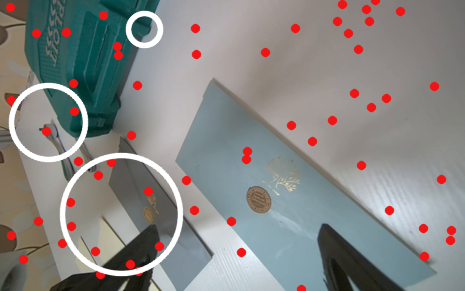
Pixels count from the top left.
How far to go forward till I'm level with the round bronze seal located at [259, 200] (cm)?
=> About 6.2 centimeters
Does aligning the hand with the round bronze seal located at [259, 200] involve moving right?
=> Yep
